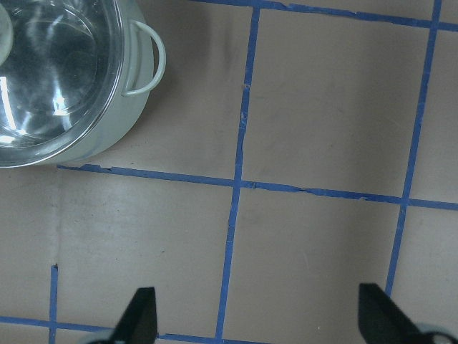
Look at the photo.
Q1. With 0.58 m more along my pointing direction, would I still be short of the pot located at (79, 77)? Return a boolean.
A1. false

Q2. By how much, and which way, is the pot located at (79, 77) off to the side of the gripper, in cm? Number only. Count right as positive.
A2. -19.3

